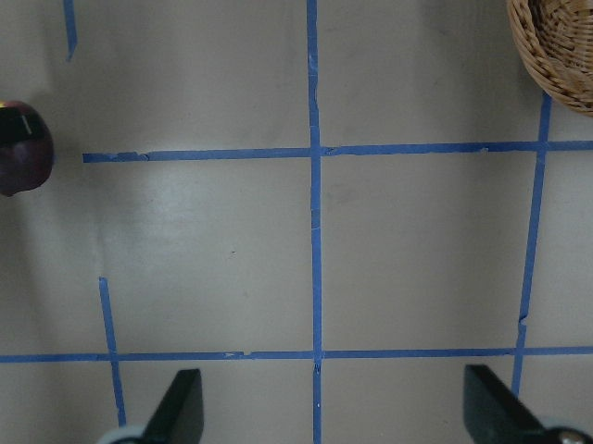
Where is the maroon apple relative to my fingertips, in my own frame in centimeters? Round it. Answer in a sentence. -> Shift 26 cm to the left, 11 cm up and 23 cm forward.
